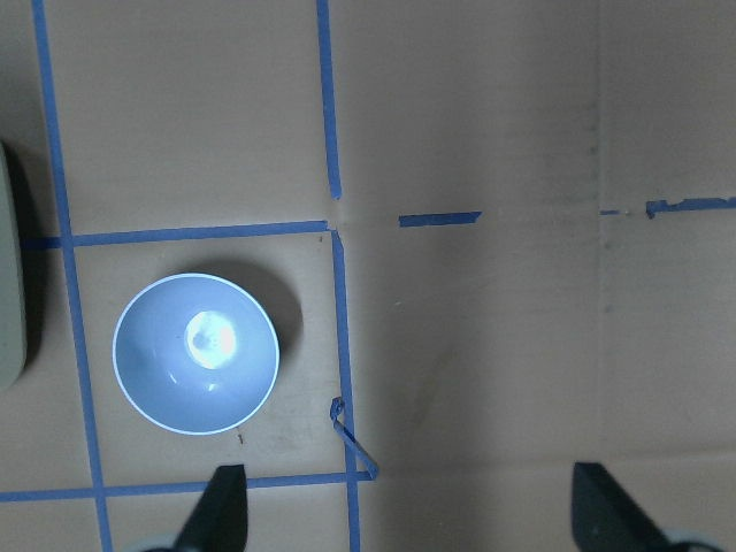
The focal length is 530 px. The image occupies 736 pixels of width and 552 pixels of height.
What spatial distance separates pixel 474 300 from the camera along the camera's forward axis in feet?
1.592

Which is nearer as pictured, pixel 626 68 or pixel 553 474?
pixel 626 68

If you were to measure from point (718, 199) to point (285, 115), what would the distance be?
0.393m

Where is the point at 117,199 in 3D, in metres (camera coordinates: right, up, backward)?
(-0.224, 0.067, -0.467)

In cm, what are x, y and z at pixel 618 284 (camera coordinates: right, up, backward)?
(22.4, -0.9, -48.6)

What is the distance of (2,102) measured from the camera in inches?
17.85

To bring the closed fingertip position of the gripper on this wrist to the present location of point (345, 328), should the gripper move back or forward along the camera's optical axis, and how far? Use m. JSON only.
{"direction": "forward", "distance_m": 0.327}

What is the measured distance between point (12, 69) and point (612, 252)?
0.547m

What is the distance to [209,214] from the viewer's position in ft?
1.545

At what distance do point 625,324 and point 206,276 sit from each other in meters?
0.375

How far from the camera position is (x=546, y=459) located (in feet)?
1.666

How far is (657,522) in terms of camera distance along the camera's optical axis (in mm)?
519

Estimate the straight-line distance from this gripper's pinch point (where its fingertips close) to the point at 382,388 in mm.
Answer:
338

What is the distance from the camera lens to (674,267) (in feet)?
1.590

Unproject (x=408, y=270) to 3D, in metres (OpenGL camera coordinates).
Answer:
(0.032, 0.004, -0.481)

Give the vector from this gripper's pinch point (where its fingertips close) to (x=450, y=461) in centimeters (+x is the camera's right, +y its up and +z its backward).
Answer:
(6.2, -11.9, -34.5)

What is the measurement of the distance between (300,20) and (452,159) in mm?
175

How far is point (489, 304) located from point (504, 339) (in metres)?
0.037

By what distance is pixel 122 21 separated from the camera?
1.466 feet

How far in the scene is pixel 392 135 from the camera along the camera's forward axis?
1.524 feet

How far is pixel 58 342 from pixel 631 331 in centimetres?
52.7

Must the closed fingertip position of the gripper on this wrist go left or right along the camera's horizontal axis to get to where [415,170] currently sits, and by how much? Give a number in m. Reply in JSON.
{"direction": "right", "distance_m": 0.026}

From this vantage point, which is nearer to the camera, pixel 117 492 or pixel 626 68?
pixel 626 68

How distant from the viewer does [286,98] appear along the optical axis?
45.8 cm
